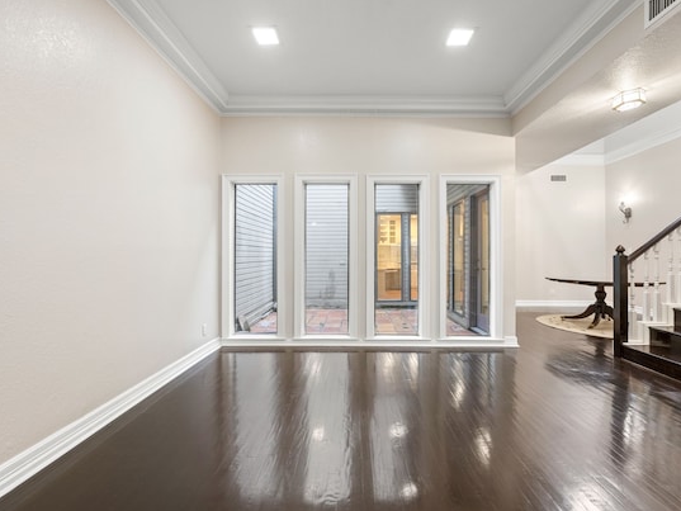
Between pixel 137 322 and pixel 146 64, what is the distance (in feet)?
7.26

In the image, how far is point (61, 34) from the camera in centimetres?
247

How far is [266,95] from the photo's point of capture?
16.2 feet

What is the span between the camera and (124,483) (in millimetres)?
2107

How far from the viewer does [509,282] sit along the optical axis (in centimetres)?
501

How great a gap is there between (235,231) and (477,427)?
12.8ft

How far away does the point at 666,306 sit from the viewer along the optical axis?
13.7 ft

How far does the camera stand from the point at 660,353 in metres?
3.90

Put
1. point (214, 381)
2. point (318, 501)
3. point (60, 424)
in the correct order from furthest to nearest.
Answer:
point (214, 381) → point (60, 424) → point (318, 501)

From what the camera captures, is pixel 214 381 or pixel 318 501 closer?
pixel 318 501

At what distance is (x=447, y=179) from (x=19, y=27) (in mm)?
4277

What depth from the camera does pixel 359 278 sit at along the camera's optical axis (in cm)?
510

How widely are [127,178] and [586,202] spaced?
8565 millimetres

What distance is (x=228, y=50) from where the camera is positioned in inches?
152

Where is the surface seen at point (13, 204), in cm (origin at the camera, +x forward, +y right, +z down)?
(214, -174, -27)

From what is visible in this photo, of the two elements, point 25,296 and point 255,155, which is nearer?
point 25,296

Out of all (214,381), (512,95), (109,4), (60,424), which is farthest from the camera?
(512,95)

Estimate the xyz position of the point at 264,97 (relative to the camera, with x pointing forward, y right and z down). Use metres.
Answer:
(4.97, -0.96, -2.03)

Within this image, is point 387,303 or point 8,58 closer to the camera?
point 8,58

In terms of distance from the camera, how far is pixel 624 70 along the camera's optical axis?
126 inches

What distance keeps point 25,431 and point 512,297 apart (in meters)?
4.93

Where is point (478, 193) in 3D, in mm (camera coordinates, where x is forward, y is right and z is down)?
(5262, 1941, -868)

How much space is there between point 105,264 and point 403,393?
2583mm
